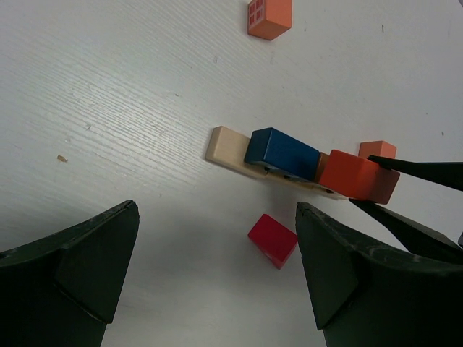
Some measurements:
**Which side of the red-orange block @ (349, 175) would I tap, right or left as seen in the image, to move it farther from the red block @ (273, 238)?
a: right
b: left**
b

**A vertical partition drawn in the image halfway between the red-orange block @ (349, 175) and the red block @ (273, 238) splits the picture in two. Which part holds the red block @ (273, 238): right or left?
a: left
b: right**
a

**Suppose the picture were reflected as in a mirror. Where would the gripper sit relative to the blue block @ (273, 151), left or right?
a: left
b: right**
b

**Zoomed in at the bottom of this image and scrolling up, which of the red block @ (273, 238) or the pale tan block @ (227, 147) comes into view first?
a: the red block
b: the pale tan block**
a

